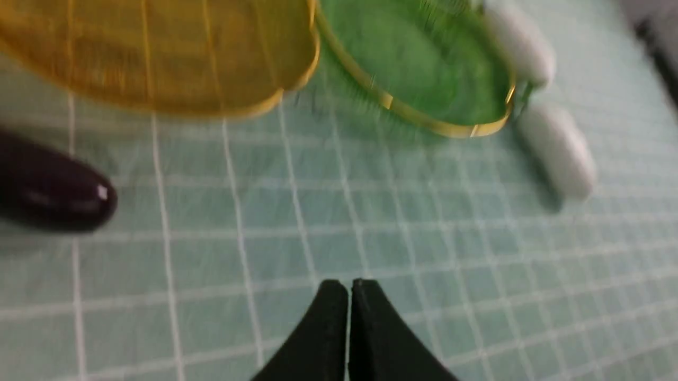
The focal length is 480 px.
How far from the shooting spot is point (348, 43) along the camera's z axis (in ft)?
1.504

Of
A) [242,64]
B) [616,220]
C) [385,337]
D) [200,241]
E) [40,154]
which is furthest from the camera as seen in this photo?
[616,220]

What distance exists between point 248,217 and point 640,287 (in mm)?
494

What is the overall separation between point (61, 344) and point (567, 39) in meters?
0.796

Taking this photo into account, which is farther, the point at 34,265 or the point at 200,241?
the point at 200,241

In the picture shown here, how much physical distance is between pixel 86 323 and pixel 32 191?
75 millimetres

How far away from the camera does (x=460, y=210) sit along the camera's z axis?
0.450 metres

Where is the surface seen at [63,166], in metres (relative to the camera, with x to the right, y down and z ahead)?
(-0.141, -0.015, 0.244)

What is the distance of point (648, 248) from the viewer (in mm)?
620

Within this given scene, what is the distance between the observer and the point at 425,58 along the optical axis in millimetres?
526

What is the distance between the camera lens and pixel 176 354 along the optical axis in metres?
0.270

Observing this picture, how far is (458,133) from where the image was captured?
0.455 m

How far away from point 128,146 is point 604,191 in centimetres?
56.9

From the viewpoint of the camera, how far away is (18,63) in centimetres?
29.0

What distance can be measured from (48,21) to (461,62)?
0.406 metres

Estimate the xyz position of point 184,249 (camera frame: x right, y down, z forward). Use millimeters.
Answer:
(-97, 33, 295)

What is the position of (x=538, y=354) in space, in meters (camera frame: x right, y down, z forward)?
(0.176, 0.141, 0.429)

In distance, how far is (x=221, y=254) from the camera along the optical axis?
0.307m

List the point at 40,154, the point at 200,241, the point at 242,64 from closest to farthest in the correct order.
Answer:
1. the point at 40,154
2. the point at 200,241
3. the point at 242,64

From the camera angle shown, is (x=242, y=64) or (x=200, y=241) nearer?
(x=200, y=241)

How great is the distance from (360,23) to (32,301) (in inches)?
14.82

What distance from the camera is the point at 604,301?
51.8 cm

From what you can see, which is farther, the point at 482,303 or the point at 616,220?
the point at 616,220
